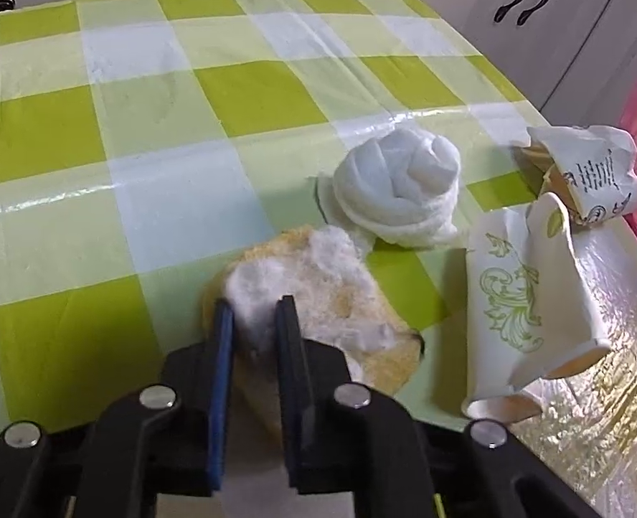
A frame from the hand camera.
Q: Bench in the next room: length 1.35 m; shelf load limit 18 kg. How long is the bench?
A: 1.35 m
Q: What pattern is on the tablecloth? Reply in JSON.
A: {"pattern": "checked", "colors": ["green", "white"]}
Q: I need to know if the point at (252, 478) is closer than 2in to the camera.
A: no
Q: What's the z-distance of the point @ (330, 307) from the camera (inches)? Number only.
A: 5.3
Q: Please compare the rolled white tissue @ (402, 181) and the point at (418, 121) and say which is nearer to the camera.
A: rolled white tissue @ (402, 181)
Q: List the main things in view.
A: Black gripper, tan-and-white scrap, rolled white tissue, crushed paper cups, tablecloth, shiny foil-like material, cabinet doors
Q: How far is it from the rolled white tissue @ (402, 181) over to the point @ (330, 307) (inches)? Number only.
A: 2.3
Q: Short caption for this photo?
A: Gripper reaching for scraps on a table
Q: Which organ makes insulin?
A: The pancreas
